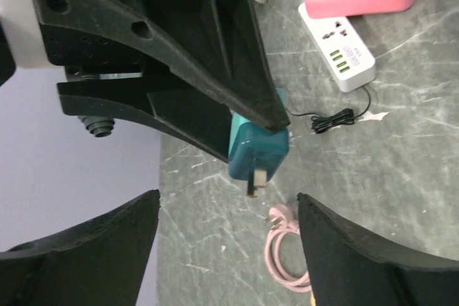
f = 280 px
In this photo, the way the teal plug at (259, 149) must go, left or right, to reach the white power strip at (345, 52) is right.
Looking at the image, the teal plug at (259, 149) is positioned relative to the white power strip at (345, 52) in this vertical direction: down.
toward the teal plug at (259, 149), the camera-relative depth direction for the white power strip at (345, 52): closer
